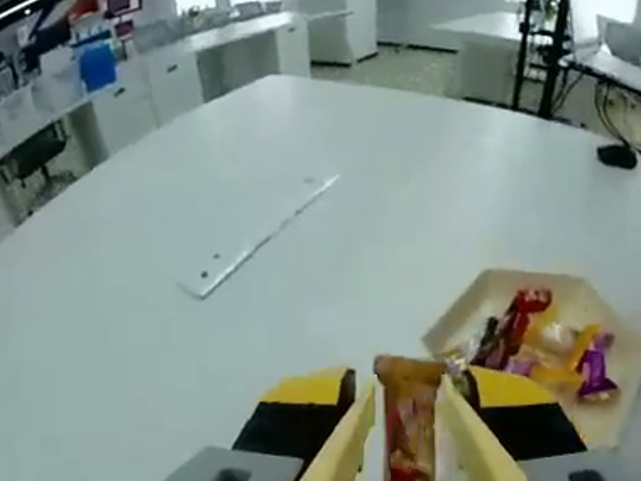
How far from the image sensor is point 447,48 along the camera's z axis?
4022 millimetres

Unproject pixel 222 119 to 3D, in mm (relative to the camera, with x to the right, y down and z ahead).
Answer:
(-264, -300, 864)

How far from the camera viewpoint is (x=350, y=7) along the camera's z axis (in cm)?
350.5

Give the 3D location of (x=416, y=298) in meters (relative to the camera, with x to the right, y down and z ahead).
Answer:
(0.101, 0.063, 0.369)

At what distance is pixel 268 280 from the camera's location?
425 mm

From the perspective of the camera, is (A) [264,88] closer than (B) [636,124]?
Yes

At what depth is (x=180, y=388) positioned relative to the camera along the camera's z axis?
325 mm

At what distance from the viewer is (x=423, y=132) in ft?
2.192

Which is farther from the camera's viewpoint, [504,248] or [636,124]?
[636,124]

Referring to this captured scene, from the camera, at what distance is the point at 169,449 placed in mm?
275

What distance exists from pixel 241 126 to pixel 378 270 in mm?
564

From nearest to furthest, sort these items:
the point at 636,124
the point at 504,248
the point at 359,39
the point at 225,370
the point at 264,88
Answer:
the point at 225,370 < the point at 504,248 < the point at 264,88 < the point at 636,124 < the point at 359,39

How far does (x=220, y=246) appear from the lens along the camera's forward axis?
48.2 centimetres

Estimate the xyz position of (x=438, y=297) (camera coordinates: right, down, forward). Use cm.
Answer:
(12.5, 6.2, 36.5)

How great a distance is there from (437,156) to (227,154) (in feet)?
1.348

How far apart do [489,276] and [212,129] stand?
722mm

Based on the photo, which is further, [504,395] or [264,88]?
[264,88]

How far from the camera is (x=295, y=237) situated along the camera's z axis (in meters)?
0.477

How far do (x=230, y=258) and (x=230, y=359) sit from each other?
0.498 ft

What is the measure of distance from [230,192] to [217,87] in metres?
3.157

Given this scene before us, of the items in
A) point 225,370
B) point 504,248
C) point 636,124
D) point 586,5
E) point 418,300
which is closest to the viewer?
point 225,370

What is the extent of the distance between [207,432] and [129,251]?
0.328 m

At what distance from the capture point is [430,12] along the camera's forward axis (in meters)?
3.830
